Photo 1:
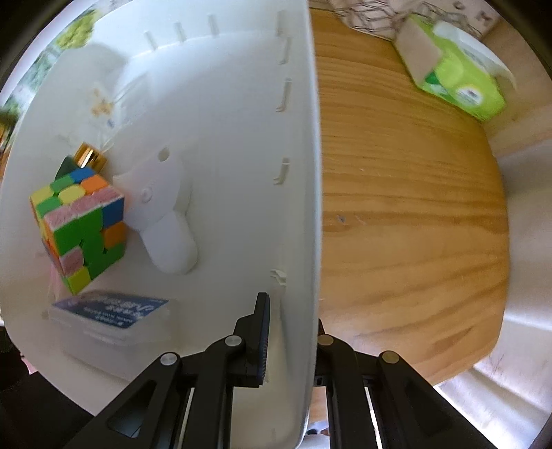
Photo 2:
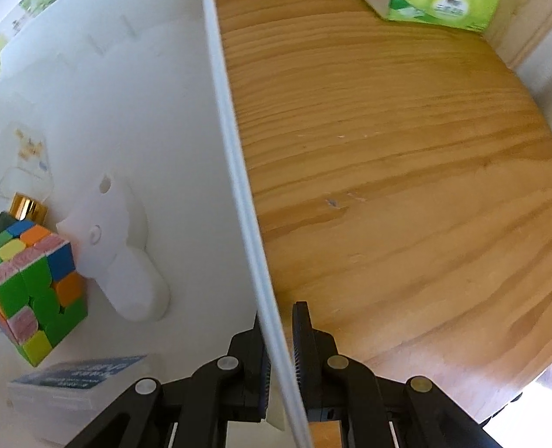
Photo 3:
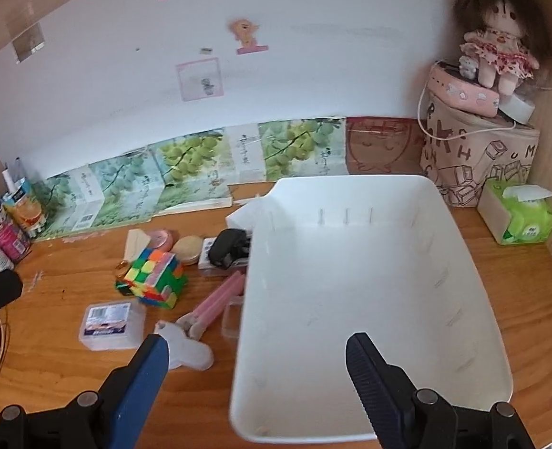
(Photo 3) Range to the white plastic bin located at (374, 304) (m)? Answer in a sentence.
The image puts the white plastic bin located at (374, 304) at a depth of 0.345 metres.

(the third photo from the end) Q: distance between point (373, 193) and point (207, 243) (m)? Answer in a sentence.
The distance from point (373, 193) to point (207, 243) is 0.136 metres.

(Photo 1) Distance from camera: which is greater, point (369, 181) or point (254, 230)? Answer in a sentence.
Comparing how far point (369, 181) and point (254, 230) are from the camera, the farther is point (369, 181).

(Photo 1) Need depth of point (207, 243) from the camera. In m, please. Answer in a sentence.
Point (207, 243) has a depth from the camera of 0.126 metres.

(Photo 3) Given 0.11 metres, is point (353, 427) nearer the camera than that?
No

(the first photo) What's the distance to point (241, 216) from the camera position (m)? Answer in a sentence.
The estimated depth of point (241, 216) from the camera is 0.123 metres.

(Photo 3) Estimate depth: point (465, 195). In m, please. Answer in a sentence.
The distance from the camera to point (465, 195) is 0.438 metres.

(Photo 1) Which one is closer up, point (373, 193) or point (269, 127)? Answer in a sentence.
For point (373, 193) versus point (269, 127), closer to the camera is point (269, 127).

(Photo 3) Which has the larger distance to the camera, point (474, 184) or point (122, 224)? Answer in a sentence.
Of point (474, 184) and point (122, 224), the one farther from the camera is point (122, 224).

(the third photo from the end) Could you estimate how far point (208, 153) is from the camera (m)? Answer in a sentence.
The depth at point (208, 153) is 0.121 metres.

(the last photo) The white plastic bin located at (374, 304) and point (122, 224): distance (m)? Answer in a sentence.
The distance from the white plastic bin located at (374, 304) to point (122, 224) is 0.465 metres.

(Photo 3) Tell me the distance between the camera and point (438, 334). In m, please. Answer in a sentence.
Seen from the camera, point (438, 334) lies at a depth of 0.302 metres.

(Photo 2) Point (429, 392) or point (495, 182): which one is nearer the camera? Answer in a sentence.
When point (429, 392) and point (495, 182) are compared by distance to the camera, the closer is point (429, 392).

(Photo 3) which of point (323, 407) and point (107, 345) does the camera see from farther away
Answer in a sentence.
Seen from the camera, of point (323, 407) and point (107, 345) the further one is point (107, 345).

